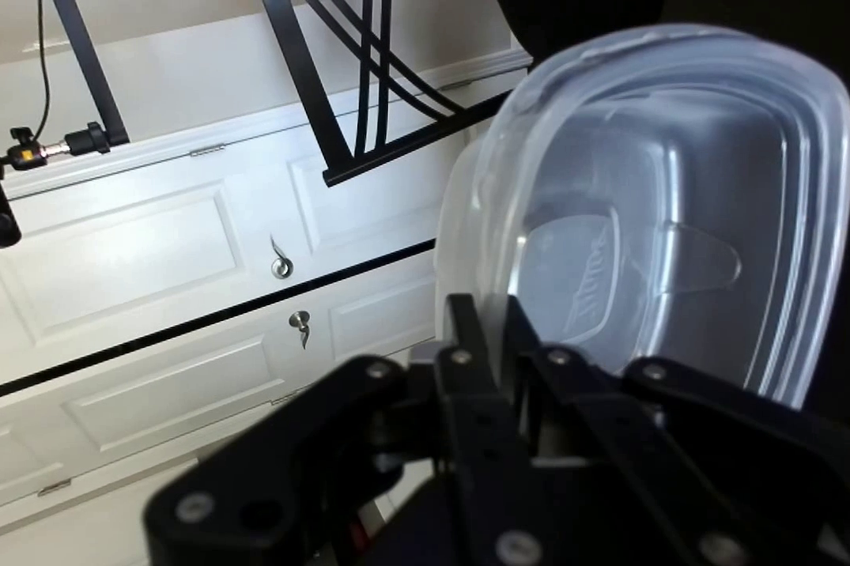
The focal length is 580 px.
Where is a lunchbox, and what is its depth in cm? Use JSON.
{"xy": [669, 198], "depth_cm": 20.4}
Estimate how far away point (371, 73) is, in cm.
112.0
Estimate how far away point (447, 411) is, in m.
0.102
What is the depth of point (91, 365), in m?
1.503
